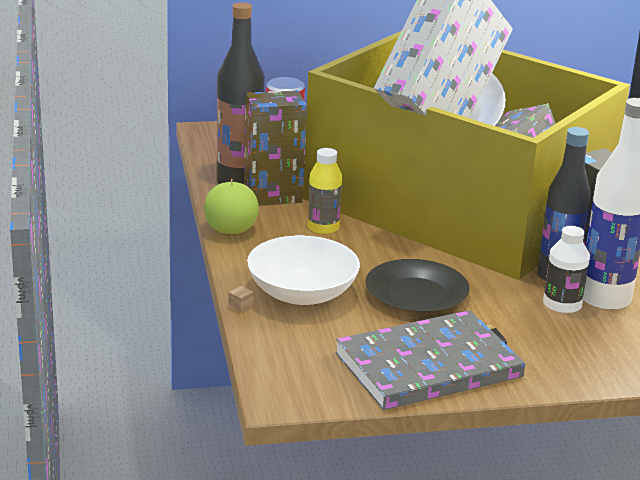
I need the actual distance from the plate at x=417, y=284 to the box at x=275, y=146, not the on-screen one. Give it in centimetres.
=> 34 cm
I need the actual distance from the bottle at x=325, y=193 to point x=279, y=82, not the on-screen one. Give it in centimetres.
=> 33 cm
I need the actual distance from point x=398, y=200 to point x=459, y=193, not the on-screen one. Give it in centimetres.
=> 11 cm
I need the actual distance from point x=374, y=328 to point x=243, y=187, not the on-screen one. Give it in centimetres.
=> 34 cm
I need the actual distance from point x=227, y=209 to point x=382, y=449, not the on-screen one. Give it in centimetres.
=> 79 cm
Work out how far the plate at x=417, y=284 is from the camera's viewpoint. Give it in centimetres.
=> 194 cm
